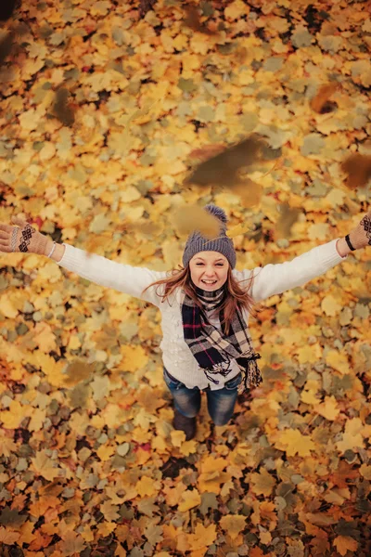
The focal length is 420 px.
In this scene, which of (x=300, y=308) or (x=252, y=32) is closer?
(x=300, y=308)

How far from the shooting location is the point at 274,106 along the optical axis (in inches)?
125

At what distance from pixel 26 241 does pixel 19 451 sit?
152cm

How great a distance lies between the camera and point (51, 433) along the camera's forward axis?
8.34 feet

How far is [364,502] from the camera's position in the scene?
2381 millimetres

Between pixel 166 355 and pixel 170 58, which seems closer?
pixel 166 355

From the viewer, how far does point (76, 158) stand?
121 inches

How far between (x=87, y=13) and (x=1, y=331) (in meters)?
2.67

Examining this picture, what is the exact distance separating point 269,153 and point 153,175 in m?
0.87

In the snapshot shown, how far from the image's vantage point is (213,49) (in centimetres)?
335

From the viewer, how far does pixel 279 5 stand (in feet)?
11.4

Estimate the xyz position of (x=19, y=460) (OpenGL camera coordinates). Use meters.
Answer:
(-0.99, -1.09, -2.50)

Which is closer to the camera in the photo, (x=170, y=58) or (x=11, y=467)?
(x=11, y=467)

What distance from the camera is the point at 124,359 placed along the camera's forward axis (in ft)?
8.80

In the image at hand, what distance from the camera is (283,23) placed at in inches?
134

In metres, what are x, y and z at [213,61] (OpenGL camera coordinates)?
(0.22, 1.72, -3.32)

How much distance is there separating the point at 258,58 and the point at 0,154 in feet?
7.00

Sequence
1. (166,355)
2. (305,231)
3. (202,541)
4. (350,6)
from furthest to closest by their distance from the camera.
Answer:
(350,6)
(305,231)
(202,541)
(166,355)

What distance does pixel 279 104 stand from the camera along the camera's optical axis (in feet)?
10.5

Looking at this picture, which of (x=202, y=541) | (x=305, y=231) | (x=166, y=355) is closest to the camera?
(x=166, y=355)

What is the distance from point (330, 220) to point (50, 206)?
1971mm

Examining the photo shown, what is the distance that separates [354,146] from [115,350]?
2.25 meters

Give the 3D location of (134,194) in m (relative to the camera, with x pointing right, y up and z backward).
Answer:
(-0.36, 0.60, -3.00)
